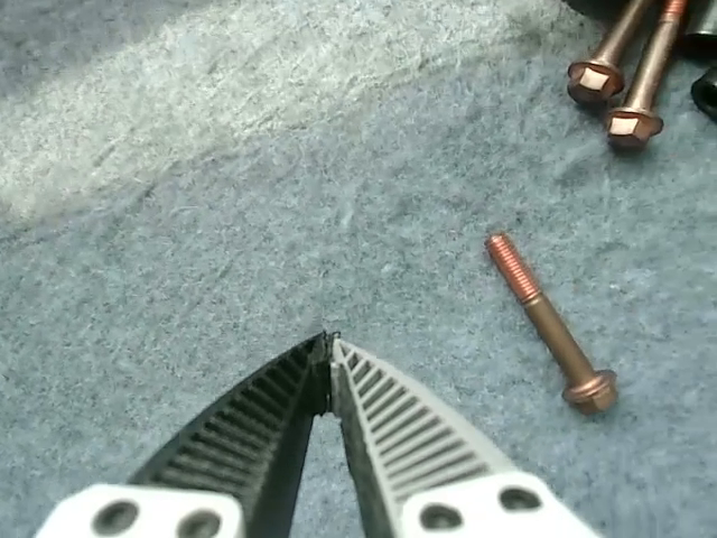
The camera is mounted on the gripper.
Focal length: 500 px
- Could you estimate how far point column 469, row 47 is from the camera (m)? Answer in a sentence.
- Its depth is about 0.198 m.
- How far would I have to move to get from point column 575, row 494 to point column 220, row 90 in a straight line (m)? Answer in a sentence.
- They're about 0.216 m apart.
- What's the camera depth reading for point column 575, row 494 (m)? Tell me briefly.
- Close to 0.195 m.
- Estimate depth: point column 176, row 364. I need it in m. Answer in a sentence.
- I'd say 0.218 m.
- Estimate depth: point column 220, row 90. I need it in m. Tell me briefly.
- Depth: 0.213 m.
- I need the actual distance from point column 118, row 497 to point column 37, row 94, not the on-screen one. I need it in m. Tell me briefly.
- Roughly 0.218 m.
- Distance to point column 37, row 94 exceeds distance to point column 118, row 497 by how much (m)? Tell me briefly.
- By about 0.153 m.
- Give me the depth of point column 390, row 297. I need it in m. Tell me briefly.
- 0.204 m, roughly.
